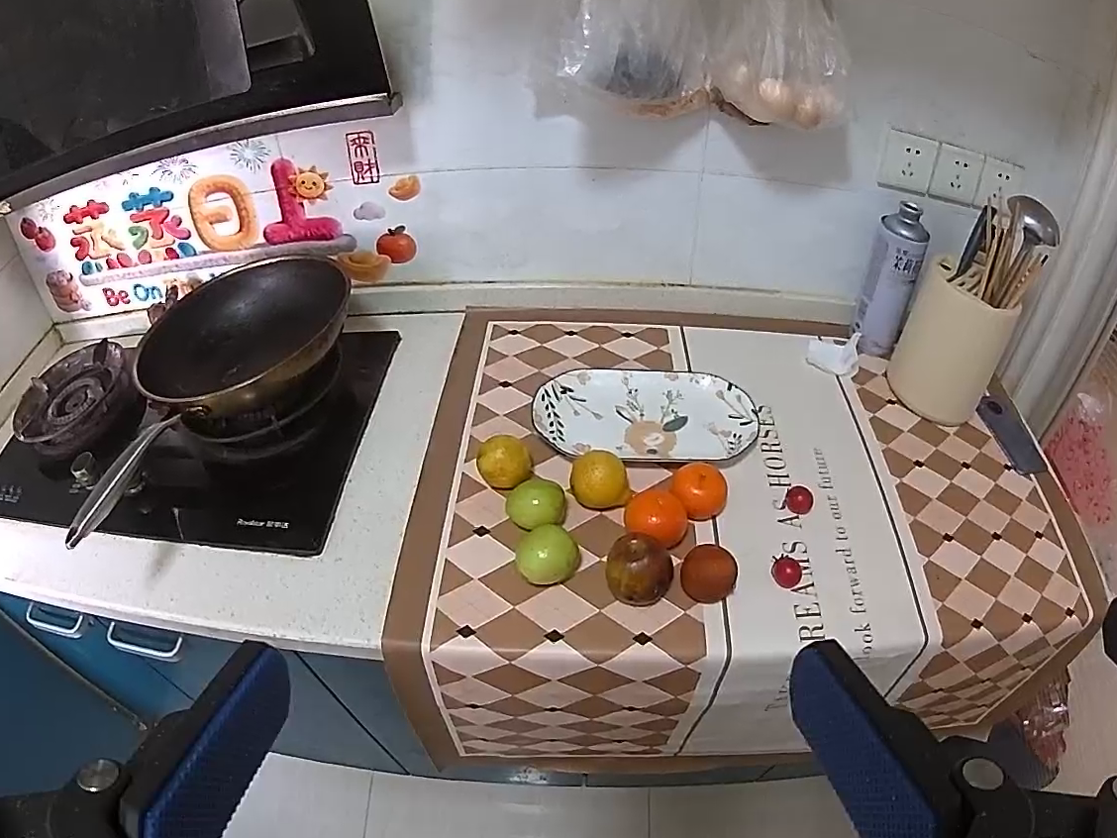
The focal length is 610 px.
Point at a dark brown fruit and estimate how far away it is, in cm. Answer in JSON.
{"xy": [640, 570], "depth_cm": 55.2}
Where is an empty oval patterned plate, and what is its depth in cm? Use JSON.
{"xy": [564, 411], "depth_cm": 76.0}
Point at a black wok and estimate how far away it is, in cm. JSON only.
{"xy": [244, 332], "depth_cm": 79.3}
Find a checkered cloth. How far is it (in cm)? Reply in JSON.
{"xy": [564, 674], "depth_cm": 56.2}
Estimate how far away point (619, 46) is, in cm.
52.9
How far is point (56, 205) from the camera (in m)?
0.765
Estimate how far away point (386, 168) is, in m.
0.771
